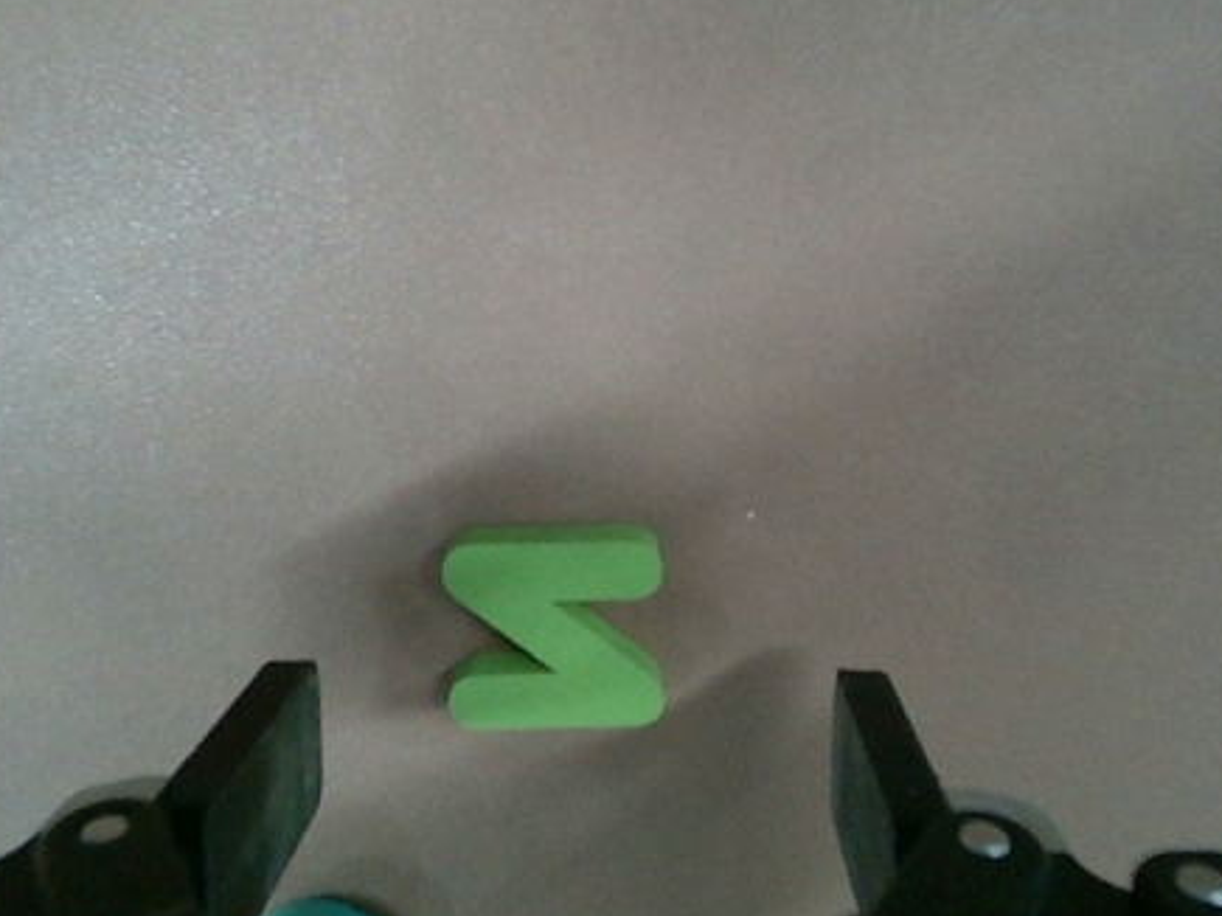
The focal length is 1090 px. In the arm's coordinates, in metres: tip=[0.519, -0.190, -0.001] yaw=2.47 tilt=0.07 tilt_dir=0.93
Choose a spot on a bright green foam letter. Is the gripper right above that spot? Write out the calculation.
Bright green foam letter: pixel (526, 580)
Going straight down, the gripper lands at: (575, 738)
Error right in the picture ≈ -0.006 m
Error up in the picture ≈ 0.026 m
Picture right, in the arm's axes = (cos(yaw), sin(yaw)) = (cos(2.47), sin(2.47)) = (-0.783, 0.622)
Picture up, in the arm's axes = (-sin(yaw), cos(yaw)) = (-0.622, -0.783)
Move = error right · picture right + error up · picture up = -0.006 · (-0.783, 0.622) + 0.026 · (-0.622, -0.783) = (-0.011, -0.024) m
New position = tip + move = (0.519, -0.190) + (-0.011, -0.024) = (0.508, -0.214) m
Distance to move = √((-0.011)² + (-0.024)²) = 0.026 m
Lined up (within 0.02 m)? 0.026 ≥ 0.02, so no
